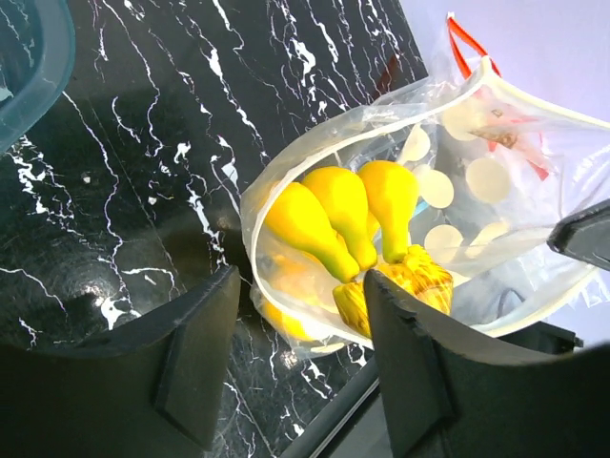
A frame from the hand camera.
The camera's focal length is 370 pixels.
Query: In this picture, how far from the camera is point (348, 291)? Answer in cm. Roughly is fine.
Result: 20 centimeters
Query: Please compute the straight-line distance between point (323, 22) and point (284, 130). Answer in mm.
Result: 176 millimeters
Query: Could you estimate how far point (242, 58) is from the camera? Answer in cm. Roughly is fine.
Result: 38 centimeters
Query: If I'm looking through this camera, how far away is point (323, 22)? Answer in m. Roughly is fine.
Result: 0.47 meters
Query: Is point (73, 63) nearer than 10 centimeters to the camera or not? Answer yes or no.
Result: No
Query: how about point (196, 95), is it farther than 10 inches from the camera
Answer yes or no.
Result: Yes
